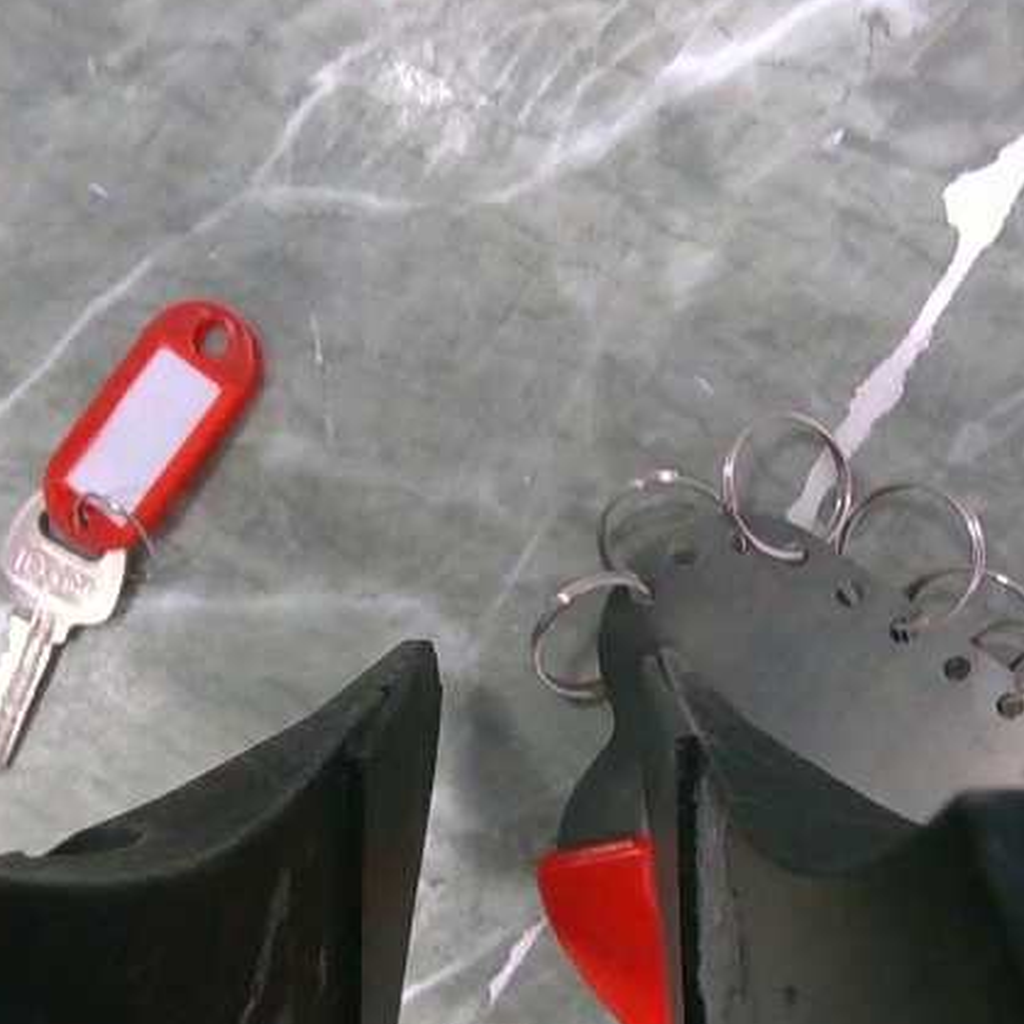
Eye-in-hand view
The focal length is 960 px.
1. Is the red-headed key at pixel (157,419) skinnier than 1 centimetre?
No
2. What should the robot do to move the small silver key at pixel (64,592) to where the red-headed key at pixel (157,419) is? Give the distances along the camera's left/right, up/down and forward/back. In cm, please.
Right 1.9 centimetres, up 3.0 centimetres and back 0.5 centimetres
